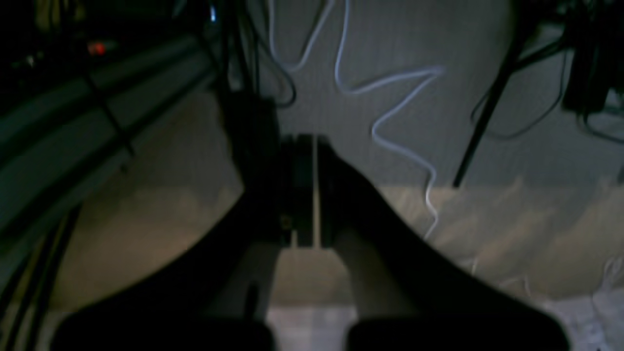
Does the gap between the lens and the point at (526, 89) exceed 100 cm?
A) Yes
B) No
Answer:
B
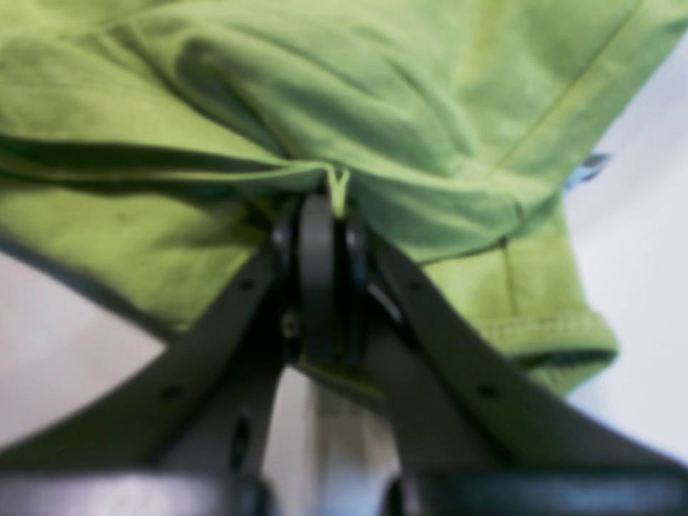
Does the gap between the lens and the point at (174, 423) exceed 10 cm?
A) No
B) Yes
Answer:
A
